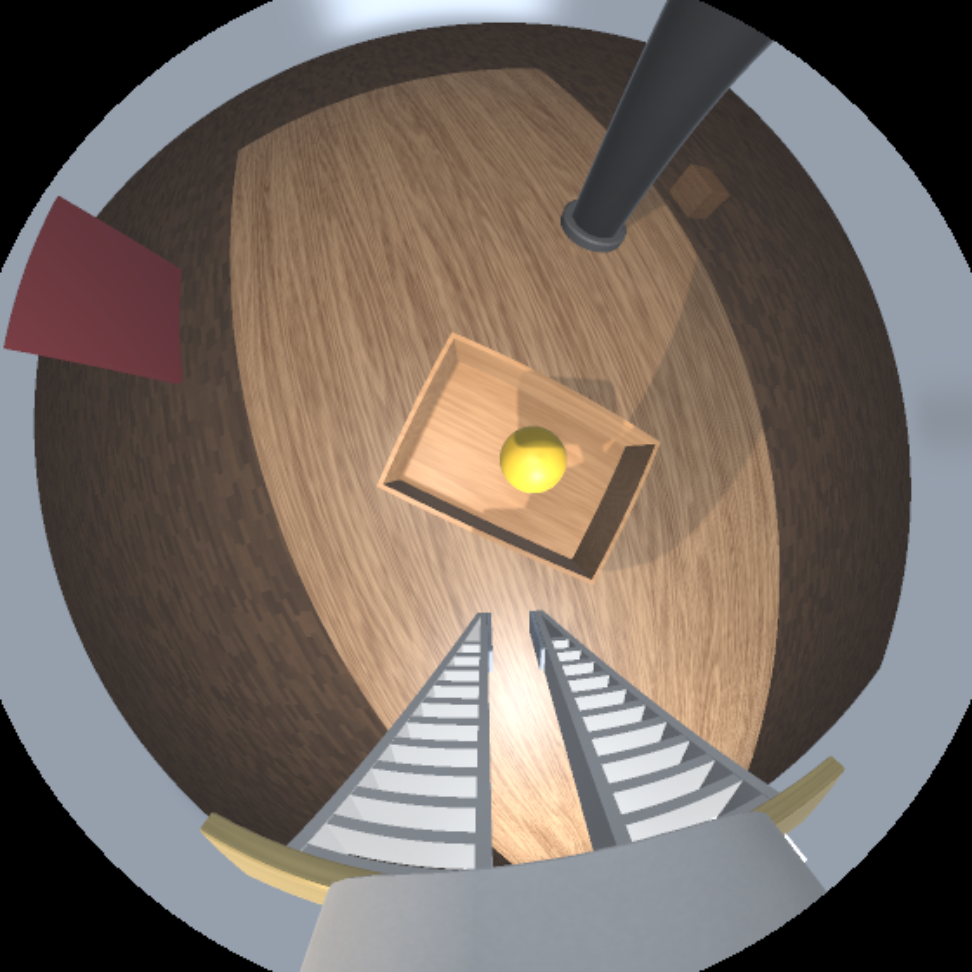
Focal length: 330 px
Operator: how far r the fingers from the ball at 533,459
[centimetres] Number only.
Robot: 17.8
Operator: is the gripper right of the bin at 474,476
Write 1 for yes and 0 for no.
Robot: 1
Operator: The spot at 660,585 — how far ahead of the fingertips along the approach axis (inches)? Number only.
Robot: 9.3
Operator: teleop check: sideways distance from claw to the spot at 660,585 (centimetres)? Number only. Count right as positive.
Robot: 22.1
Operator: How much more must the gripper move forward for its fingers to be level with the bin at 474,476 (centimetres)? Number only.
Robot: 22.3
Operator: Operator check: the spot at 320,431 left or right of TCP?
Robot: left
